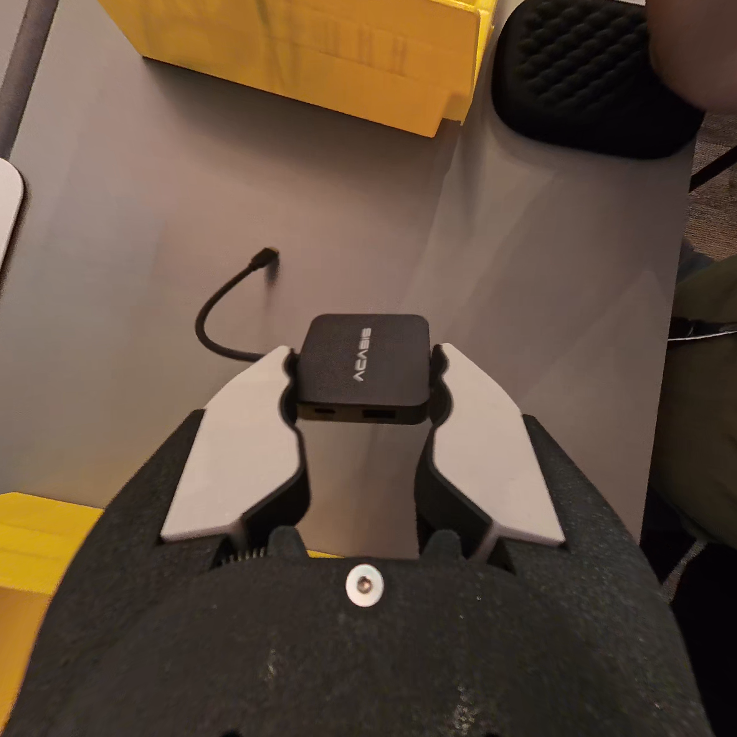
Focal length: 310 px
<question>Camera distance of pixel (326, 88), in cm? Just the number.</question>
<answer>24.2</answer>
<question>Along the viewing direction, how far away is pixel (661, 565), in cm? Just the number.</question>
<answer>52.8</answer>
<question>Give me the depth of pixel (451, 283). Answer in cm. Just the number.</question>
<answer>26.6</answer>
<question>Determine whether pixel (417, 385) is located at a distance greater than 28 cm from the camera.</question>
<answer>no</answer>
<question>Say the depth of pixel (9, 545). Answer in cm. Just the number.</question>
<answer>17.4</answer>
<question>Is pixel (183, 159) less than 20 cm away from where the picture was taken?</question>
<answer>no</answer>
